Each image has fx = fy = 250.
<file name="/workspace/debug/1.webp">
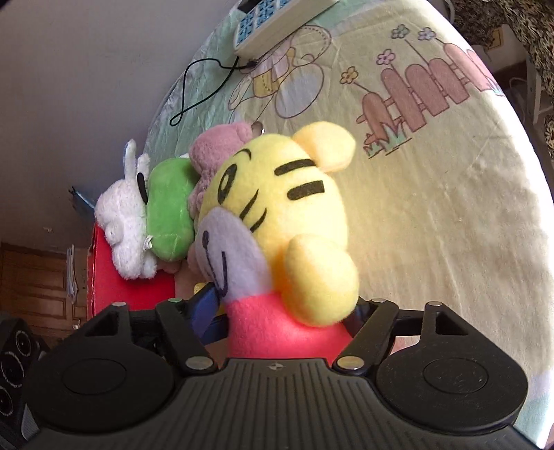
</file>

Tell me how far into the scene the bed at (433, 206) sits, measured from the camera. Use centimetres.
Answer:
12.9
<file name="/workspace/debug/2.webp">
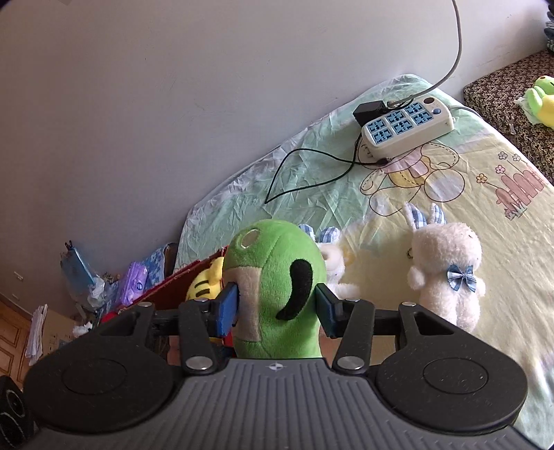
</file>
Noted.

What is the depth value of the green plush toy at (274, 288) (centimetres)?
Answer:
12.7
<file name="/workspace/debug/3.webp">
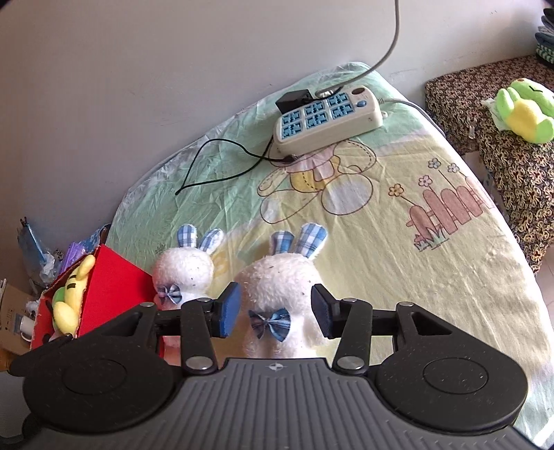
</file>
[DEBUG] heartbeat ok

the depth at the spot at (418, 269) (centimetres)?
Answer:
21.3
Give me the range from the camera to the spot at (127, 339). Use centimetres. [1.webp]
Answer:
6.1
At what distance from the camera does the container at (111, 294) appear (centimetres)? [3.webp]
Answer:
26.7
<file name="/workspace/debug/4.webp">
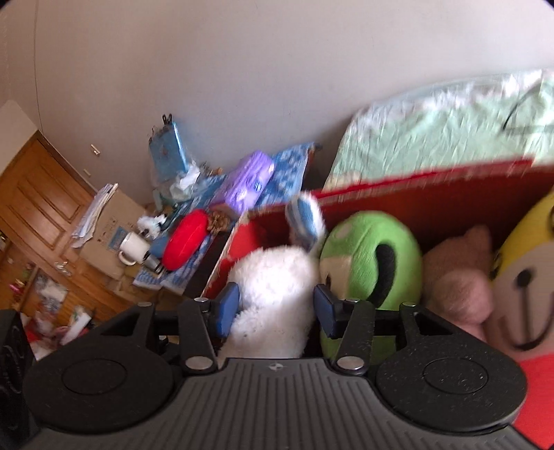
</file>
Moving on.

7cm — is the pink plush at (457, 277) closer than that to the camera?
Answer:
No
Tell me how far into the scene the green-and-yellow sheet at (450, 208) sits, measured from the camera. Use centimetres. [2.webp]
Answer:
29.7
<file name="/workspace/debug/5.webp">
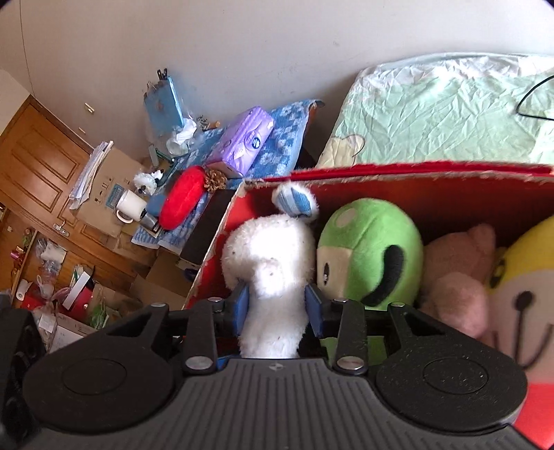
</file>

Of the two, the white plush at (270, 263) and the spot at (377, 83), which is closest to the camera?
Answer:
white plush at (270, 263)
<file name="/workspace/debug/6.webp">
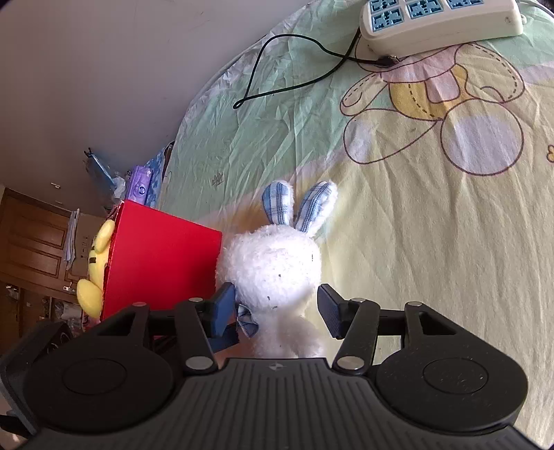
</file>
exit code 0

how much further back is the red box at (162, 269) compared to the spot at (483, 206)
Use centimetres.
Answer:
13.4
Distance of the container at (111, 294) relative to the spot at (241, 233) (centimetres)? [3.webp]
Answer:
19.8
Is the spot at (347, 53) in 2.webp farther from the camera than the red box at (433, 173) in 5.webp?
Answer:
Yes
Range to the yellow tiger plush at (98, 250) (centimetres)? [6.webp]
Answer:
20.7
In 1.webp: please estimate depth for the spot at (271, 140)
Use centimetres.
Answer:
12.8
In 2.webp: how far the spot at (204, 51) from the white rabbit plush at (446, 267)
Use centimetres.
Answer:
63.0
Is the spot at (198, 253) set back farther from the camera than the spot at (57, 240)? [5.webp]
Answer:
No
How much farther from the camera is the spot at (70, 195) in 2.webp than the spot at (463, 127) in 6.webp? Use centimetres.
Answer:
58.4
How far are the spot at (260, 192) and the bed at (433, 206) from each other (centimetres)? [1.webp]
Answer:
9.8
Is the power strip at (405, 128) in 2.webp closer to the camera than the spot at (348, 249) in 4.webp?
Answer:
No
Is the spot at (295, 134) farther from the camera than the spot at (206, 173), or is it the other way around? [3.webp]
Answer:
spot at (206, 173)
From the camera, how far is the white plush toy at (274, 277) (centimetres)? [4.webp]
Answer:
14.2
